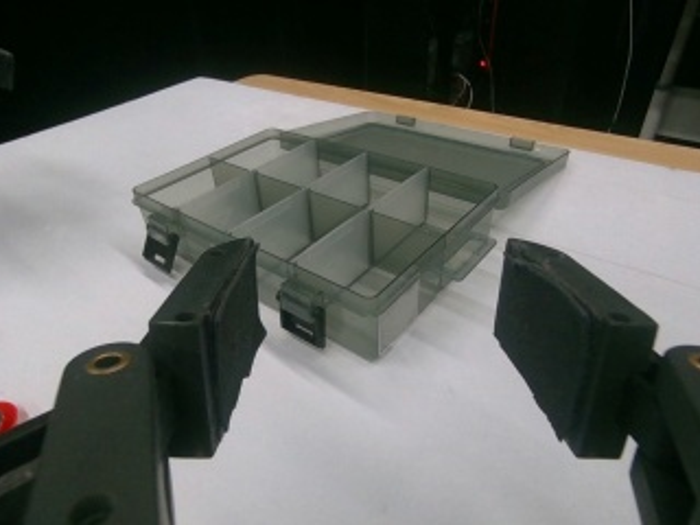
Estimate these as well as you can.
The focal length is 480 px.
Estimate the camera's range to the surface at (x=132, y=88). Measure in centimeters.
Roughly 112.3 centimeters.

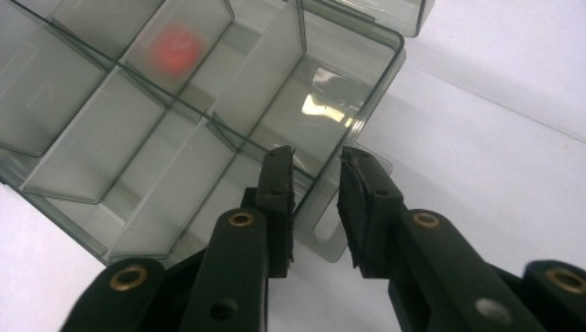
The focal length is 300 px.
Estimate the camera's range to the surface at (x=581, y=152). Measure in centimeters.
Roughly 13.4 centimeters.

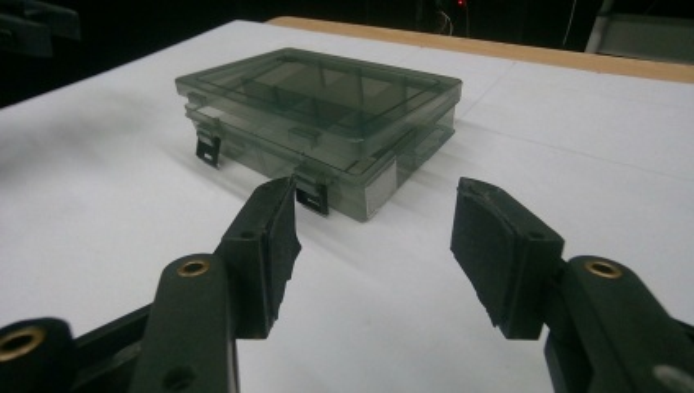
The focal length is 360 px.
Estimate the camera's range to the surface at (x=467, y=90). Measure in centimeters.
Roughly 35.6 centimeters.

